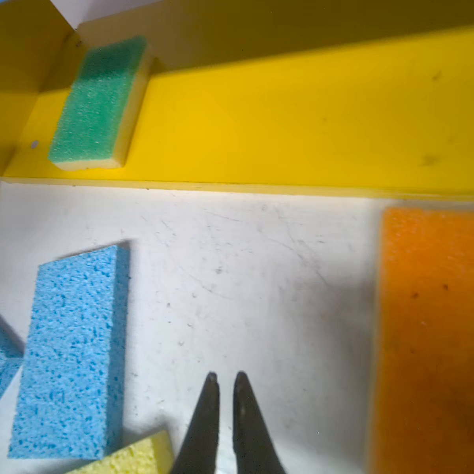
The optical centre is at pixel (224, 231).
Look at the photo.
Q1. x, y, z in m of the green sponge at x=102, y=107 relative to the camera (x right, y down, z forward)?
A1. (-0.105, -0.099, 0.224)

